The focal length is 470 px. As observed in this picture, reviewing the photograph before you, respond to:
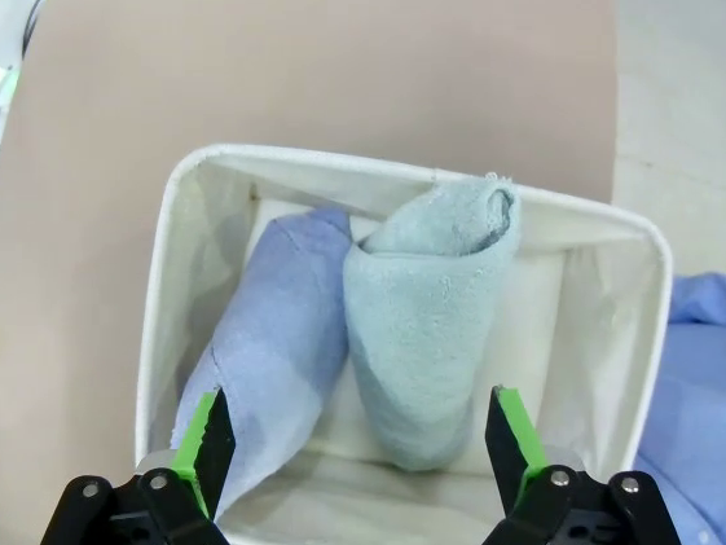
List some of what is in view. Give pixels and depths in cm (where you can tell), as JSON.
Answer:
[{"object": "blue towel", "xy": [278, 341], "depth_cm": 26.5}, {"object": "teal towel", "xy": [434, 326]}]

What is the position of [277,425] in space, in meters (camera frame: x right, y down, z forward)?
(-0.049, 0.088, 0.257)

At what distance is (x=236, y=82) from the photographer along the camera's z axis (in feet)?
1.21

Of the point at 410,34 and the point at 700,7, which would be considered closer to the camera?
the point at 410,34

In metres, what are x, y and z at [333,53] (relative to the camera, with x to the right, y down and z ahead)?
(-0.024, -0.183, 0.365)

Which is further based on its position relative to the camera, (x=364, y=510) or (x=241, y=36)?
(x=241, y=36)

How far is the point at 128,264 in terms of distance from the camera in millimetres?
374

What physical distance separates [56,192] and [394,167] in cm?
34.2

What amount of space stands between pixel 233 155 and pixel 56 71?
0.32 m

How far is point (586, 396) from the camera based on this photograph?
293 millimetres

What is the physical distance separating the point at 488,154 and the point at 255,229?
196 millimetres

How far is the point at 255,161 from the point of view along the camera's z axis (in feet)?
0.77

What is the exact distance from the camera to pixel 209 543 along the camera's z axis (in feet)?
0.25

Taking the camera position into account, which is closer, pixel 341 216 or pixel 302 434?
pixel 302 434

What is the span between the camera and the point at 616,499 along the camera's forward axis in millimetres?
83

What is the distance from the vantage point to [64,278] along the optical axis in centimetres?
37.7

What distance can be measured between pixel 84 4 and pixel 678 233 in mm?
1511

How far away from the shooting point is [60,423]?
1.245 feet
